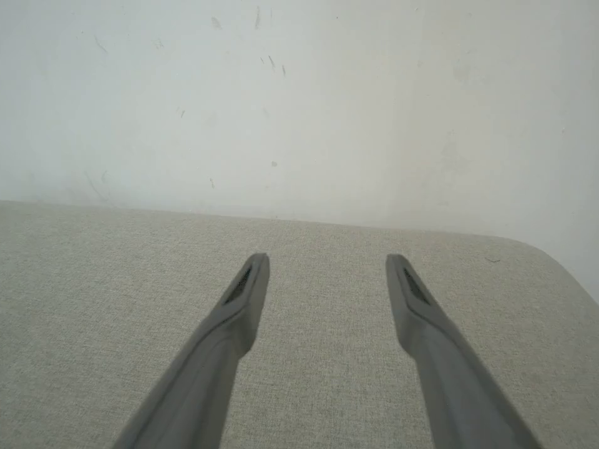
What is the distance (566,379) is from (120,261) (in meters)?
0.453

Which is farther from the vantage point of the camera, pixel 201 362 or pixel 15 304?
pixel 15 304

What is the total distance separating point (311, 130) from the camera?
506 mm

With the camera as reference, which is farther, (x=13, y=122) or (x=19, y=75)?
(x=13, y=122)

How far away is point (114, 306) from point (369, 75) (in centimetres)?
42.8

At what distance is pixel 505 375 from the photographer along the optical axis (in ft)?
0.766

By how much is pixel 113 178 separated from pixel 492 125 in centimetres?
69.6

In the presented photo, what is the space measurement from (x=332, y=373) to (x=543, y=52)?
488mm

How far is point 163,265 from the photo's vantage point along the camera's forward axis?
35.7 cm

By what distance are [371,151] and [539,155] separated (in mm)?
268

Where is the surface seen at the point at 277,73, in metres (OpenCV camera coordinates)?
(-0.034, -0.229, 0.470)

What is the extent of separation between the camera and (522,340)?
26.4 cm

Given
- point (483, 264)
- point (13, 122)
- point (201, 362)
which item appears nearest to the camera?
point (201, 362)

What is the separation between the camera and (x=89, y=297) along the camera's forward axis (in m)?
0.313

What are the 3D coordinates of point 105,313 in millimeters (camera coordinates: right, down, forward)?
(-177, 81, 293)

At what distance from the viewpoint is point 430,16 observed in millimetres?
388

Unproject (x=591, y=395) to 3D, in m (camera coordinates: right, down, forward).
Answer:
(0.235, 0.139, 0.218)

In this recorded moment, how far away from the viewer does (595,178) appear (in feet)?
1.484

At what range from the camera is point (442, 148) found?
47.7cm

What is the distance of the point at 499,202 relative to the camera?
506 millimetres

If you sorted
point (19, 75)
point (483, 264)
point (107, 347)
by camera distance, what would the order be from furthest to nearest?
point (19, 75)
point (483, 264)
point (107, 347)

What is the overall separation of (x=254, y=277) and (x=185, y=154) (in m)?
0.536
